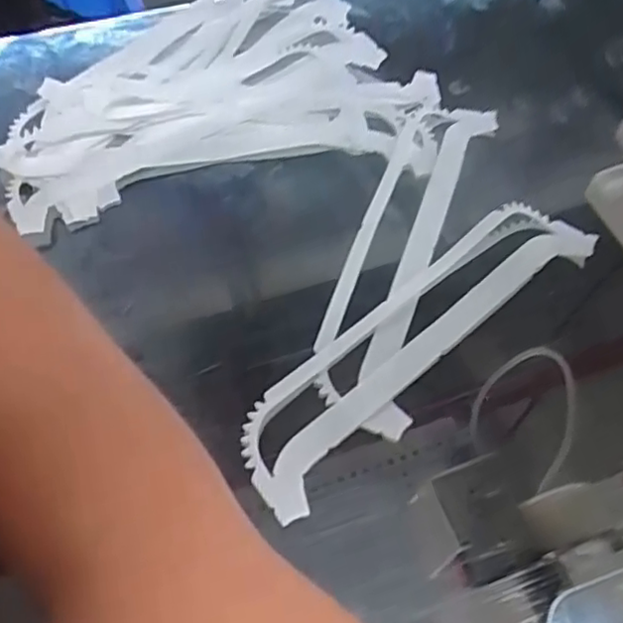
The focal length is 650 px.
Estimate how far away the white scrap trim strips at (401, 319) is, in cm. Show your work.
Edges: (456, 109), (363, 427)
Real size ≈ 15.8 cm
Apparent size = √((456 − 363)² + (427 − 109)²) = 331 px
Depth = focal length × real size ÷ apparent size = 650 × 15.8 ÷ 331 = 31.0 cm
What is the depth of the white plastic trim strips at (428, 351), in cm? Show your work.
Edges: (260, 496), (563, 221)
Real size ≈ 17.8 cm
Apparent size = √((563 − 260)² + (496 − 221)²) = 409 px
Depth = focal length × real size ÷ apparent size = 650 × 17.8 ÷ 409 = 28.3 cm
